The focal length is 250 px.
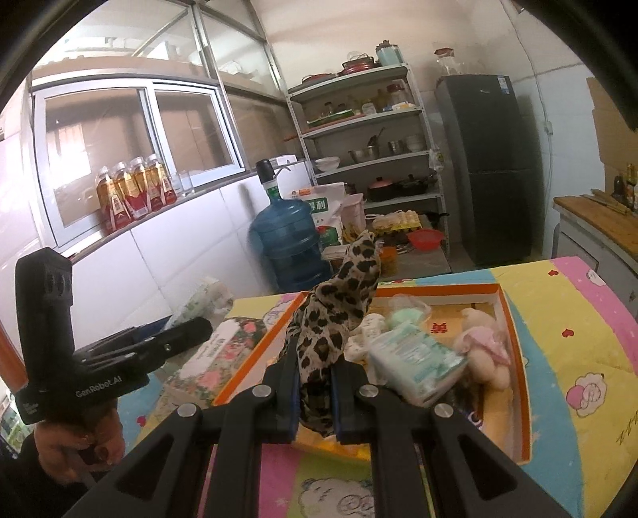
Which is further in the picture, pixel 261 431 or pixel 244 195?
pixel 244 195

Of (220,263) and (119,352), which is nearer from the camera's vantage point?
(119,352)

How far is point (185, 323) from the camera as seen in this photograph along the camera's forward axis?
0.154 m

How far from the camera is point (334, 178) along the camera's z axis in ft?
6.750

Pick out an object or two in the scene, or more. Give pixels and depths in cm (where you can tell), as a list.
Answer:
- pink plush [483, 346]: 15.7 cm
- cartoon-print tablecloth [577, 358]
- tissue pack [414, 358]: 17.1 cm
- leopard-print cloth [339, 314]: 10.7 cm

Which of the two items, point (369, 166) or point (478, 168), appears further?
point (369, 166)

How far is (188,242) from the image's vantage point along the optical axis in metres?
0.719

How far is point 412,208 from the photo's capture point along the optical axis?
6.262ft

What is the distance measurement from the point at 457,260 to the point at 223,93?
2.104 m

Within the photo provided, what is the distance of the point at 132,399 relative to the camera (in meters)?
0.305

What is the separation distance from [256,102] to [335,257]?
1.419m

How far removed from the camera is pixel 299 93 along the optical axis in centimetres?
152.6

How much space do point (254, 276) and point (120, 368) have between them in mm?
969

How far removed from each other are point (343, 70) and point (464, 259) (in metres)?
1.867

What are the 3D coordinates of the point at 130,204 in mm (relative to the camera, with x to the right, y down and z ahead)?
(-509, -204, 506)

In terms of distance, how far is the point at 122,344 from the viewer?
158 mm

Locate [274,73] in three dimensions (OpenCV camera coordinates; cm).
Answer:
(-39.3, -194.6, 168.4)

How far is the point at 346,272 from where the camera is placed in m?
0.106
